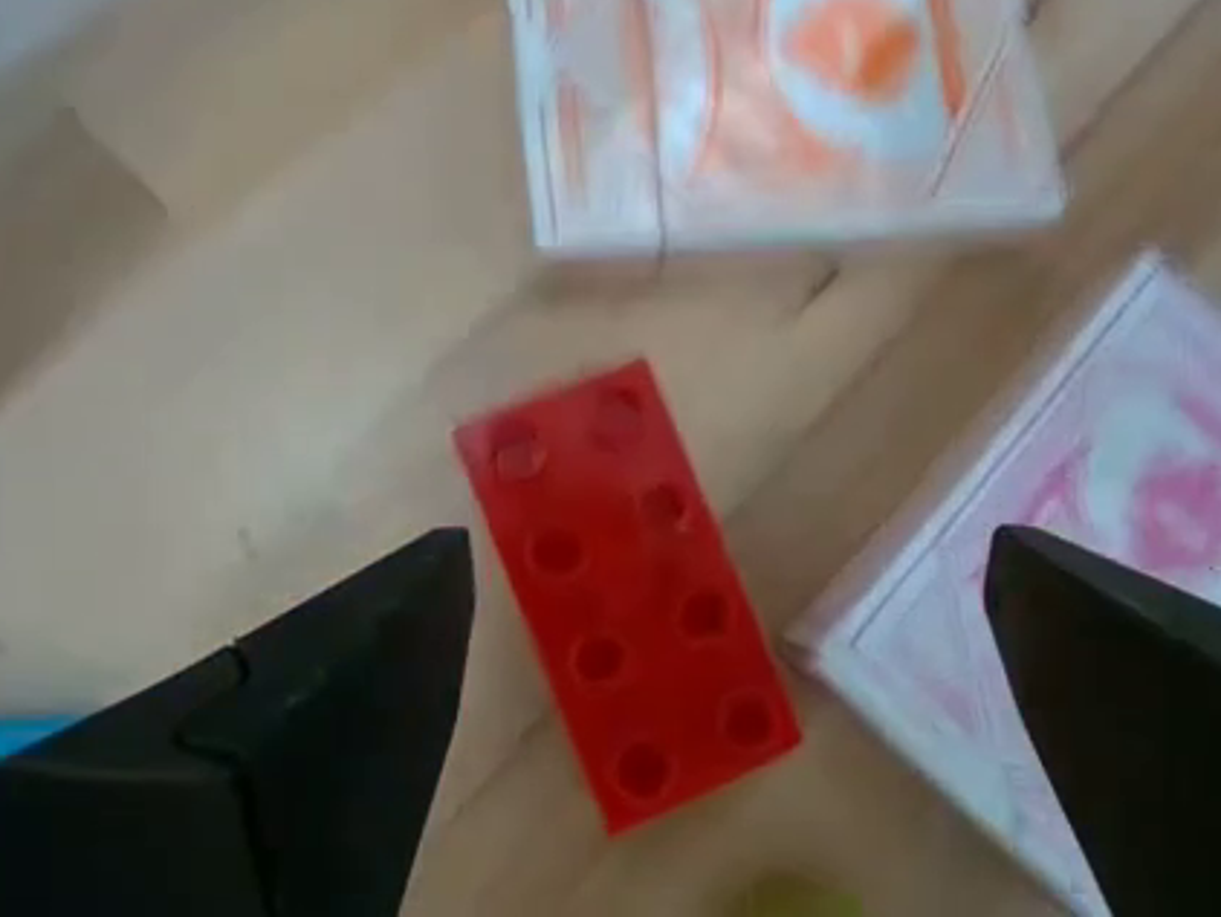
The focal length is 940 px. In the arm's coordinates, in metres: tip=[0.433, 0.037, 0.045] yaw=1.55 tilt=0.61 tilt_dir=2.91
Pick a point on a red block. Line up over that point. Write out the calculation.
Red block: at (629, 585)
Where the gripper would land: (698, 583)
Error right in the picture ≈ -0.010 m
Error up in the picture ≈ 0.000 m
Picture right, in the arm's axes = (cos(yaw), sin(yaw)) = (cos(1.55), sin(1.55)) = (0.021, 1.000)
Picture up, in the arm's axes = (-sin(yaw), cos(yaw)) = (-1.000, 0.021)
Move = error right × picture right + error up × picture up = -0.010 × (0.021, 1.000) + 0.000 × (-1.000, 0.021) = (0.000, -0.010) m
Goal = tip + move = (0.433, 0.037) + (0.000, -0.010) = (0.433, 0.027) m
Length of the move = √(0.000² + (-0.010)²) = 0.010 m
Lined up before the move (within 0.02 m)? 0.010 < 0.02, so yes
